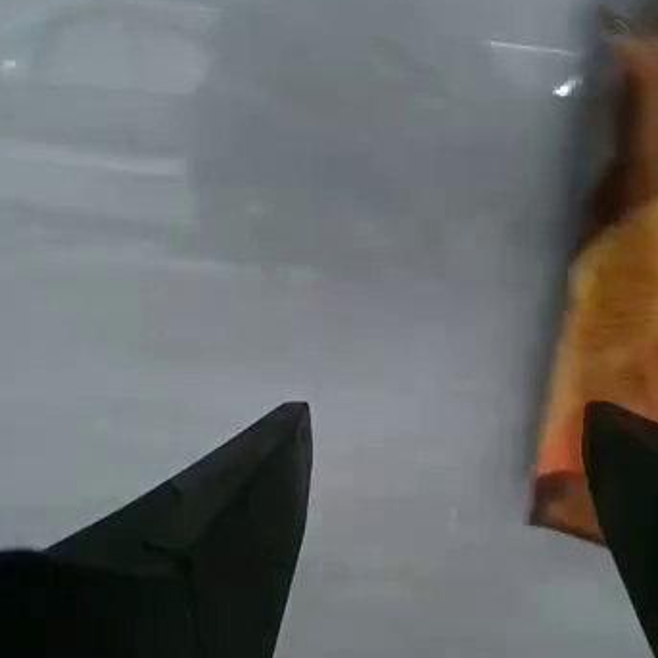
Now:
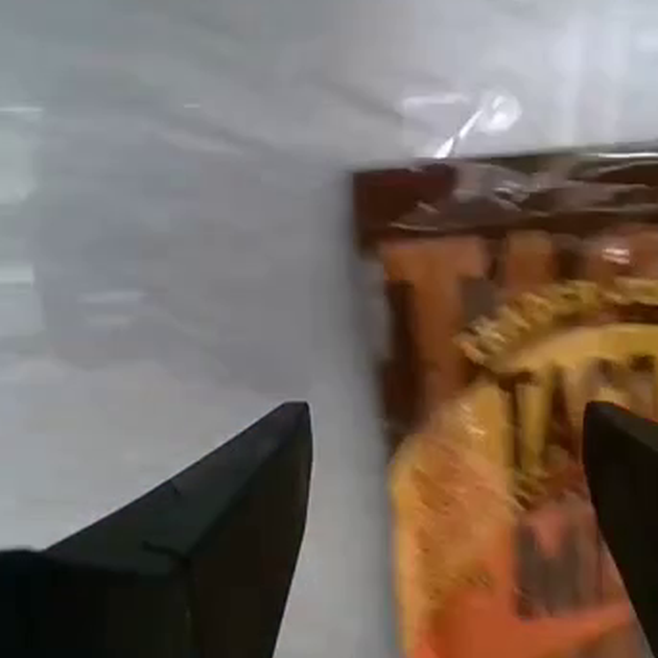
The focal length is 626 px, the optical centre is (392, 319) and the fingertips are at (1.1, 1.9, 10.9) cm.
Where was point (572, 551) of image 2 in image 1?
out of view
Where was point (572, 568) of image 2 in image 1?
out of view
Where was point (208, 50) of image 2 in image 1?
out of view
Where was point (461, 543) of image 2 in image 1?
[625, 342]
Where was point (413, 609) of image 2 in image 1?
[562, 400]
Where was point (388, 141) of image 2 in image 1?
out of view
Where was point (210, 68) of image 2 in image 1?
out of view
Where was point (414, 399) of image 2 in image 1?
[617, 194]
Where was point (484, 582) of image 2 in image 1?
[639, 383]
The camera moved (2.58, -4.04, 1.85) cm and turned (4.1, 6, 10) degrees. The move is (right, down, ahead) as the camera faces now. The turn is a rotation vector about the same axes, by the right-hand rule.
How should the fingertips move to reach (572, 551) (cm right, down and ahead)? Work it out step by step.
Match in image 1: out of view, so can't triangulate
Estimated depth ≈ 14.1 cm
Right of the camera = (x - centre x) * depth / focal length = (572 - 392) * 14.1 / 626 = 4.1 cm
Down from the camera = (y - centre y) * depth / focal length = (551 - 319) * 14.1 / 626 = 5.2 cm
From the fingertips = (right, down, depth) - fingertips = (4.1, 5.2, 14.1) - (1.1, 1.9, 10.9) = (3.0, 3.3, 3.2) cm
Would the fingertips close on that exact spot? no
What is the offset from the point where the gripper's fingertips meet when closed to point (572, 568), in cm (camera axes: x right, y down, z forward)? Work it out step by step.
Match in image 1: out of view, so can't triangulate
Estimated depth ≈ 14.2 cm
Right of the camera = (x - centre x) * depth / focal length = (572 - 392) * 14.2 / 626 = 4.1 cm
Down from the camera = (y - centre y) * depth / focal length = (568 - 319) * 14.2 / 626 = 5.6 cm
From the fingertips = (right, down, depth) - fingertips = (4.1, 5.6, 14.2) - (1.1, 1.9, 10.9) = (3.0, 3.7, 3.3) cm
Would the fingertips close on that exact spot? no
